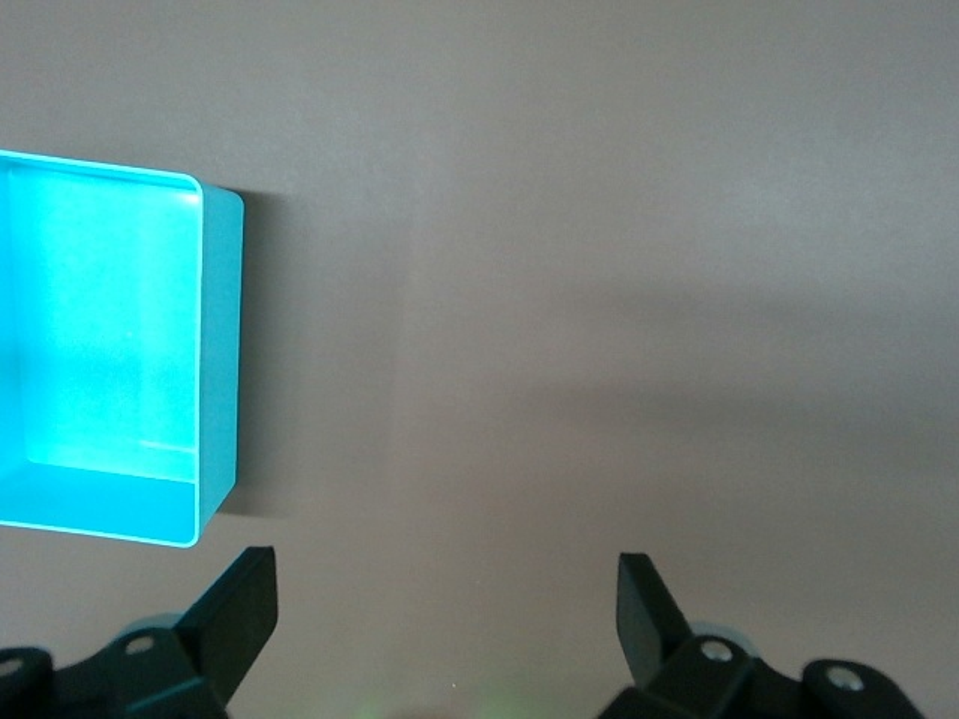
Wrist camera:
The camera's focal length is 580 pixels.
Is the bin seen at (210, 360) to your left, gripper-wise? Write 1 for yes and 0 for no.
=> 1
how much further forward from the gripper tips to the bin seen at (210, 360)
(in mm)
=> Estimated 341mm.
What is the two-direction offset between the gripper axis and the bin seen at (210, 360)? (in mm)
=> The gripper should go 227mm to the left and 37mm up.
